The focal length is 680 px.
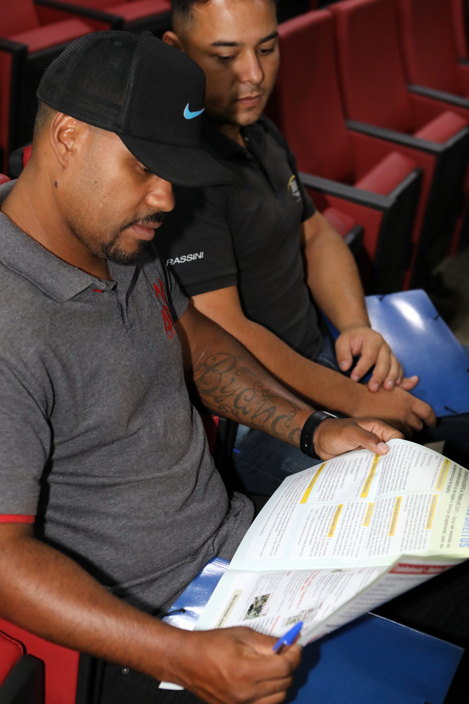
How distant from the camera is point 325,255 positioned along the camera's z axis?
1.69 metres

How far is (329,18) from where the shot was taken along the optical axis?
7.89 ft

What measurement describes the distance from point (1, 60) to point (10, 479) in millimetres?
1925

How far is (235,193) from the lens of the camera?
3.72 feet

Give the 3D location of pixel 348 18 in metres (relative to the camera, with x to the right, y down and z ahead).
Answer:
(0.42, -1.23, 2.51)

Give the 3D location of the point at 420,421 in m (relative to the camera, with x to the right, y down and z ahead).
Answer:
(0.39, 0.14, 1.41)

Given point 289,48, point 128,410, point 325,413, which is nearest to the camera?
point 128,410

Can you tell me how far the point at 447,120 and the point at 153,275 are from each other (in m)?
1.99

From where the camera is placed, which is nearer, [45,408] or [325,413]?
[45,408]

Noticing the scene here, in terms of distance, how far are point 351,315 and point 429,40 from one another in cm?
227

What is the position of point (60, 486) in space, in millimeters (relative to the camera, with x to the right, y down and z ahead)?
(-225, 174, 876)

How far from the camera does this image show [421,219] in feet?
7.94

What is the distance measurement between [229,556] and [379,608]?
267 millimetres

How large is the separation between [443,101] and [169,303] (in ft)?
7.33

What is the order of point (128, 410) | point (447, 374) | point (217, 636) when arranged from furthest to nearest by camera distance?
point (447, 374), point (128, 410), point (217, 636)

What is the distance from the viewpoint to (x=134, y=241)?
2.97 ft

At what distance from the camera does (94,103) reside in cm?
79

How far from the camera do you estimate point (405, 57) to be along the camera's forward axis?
3010 mm

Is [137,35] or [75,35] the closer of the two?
[137,35]

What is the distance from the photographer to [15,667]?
0.78 meters

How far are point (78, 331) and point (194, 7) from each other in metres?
0.83

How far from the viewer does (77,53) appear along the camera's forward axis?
81cm

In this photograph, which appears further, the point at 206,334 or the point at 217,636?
the point at 206,334
